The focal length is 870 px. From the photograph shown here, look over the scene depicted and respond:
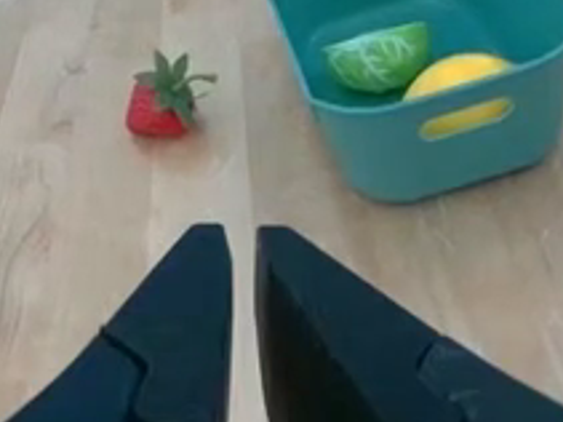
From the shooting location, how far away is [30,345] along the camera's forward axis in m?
0.34

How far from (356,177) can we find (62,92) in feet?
0.66

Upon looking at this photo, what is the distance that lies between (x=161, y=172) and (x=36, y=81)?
13.2cm

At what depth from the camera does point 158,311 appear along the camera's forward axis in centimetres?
8.1

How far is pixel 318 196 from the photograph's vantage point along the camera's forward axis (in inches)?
14.49

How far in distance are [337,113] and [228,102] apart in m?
0.12

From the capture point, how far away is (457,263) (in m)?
0.33

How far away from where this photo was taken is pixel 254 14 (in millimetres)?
479

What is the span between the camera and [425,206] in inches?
13.79

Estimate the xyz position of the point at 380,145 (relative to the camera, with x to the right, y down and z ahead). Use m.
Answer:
(0.035, -0.024, 0.322)

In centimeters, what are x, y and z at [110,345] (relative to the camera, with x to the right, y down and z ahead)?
(-1.5, 1.1, 7.3)

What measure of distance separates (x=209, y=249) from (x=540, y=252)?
246mm

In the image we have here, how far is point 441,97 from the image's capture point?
30.6 centimetres

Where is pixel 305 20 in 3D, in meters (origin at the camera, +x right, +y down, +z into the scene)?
(0.011, -0.095, 0.430)

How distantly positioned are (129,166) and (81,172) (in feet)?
0.08

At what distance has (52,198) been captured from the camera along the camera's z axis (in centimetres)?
40.8

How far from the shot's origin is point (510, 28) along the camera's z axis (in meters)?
0.39
